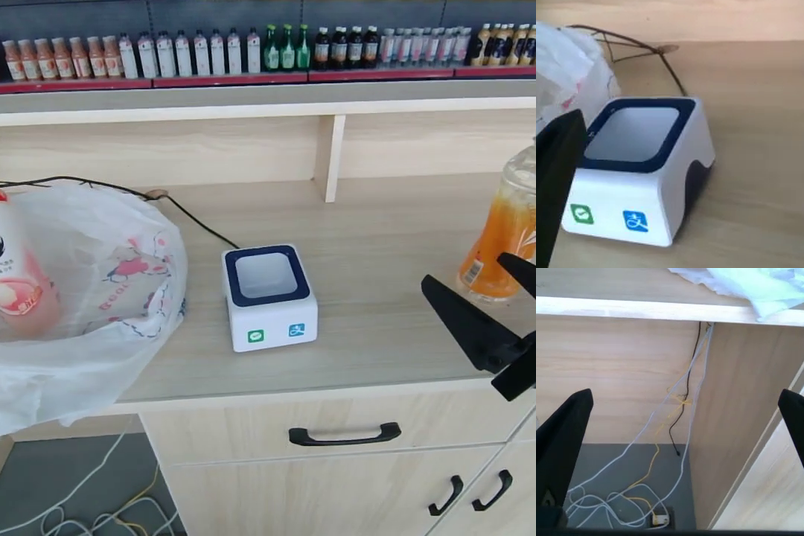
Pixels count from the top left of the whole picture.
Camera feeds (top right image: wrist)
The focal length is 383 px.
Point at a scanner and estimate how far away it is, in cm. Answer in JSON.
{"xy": [641, 170], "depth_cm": 26.5}
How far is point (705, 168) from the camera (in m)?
0.33
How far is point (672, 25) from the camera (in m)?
0.70
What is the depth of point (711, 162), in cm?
34.7
